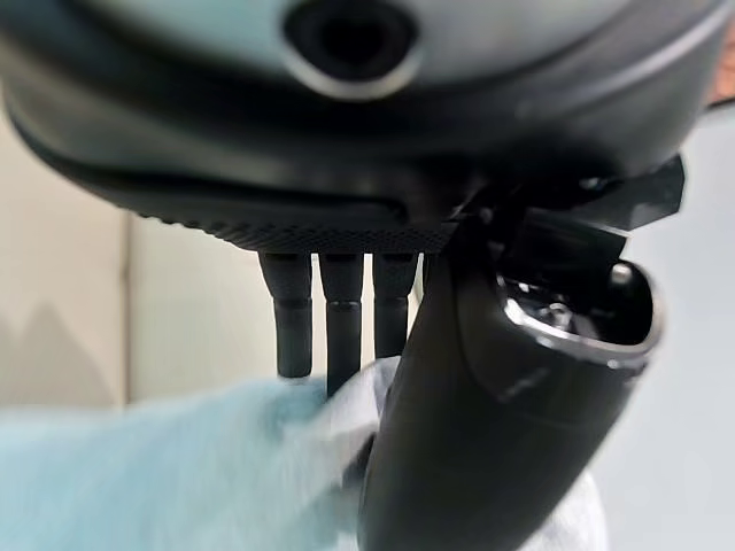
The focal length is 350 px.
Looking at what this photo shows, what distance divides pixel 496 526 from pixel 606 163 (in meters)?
0.086

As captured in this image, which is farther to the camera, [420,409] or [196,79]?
[420,409]

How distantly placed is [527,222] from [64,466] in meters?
0.172

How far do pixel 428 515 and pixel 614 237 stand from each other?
81mm

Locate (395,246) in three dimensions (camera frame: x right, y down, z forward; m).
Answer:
(0.003, -0.011, 0.092)

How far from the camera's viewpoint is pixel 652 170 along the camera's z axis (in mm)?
66

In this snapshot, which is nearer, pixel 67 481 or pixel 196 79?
pixel 196 79

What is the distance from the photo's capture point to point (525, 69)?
0.160ft

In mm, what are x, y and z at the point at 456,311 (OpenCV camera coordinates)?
(16, 5, 79)

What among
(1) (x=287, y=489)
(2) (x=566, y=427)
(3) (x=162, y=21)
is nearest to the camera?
(3) (x=162, y=21)

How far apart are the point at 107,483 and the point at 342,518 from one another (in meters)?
0.083

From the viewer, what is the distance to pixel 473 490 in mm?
84

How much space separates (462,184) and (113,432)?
150 millimetres

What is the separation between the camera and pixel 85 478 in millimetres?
121

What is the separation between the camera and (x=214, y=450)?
0.118 metres

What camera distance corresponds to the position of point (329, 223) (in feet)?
0.236

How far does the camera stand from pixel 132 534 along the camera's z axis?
11.4 cm

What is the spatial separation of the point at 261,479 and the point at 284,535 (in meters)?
0.019

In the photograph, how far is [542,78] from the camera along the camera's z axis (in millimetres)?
49

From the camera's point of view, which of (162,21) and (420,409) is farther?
(420,409)

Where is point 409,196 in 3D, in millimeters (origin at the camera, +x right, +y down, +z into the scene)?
(5, -18, 66)

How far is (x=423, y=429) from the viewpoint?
0.087 metres

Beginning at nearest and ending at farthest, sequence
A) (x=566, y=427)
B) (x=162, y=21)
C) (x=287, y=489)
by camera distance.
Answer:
1. (x=162, y=21)
2. (x=566, y=427)
3. (x=287, y=489)
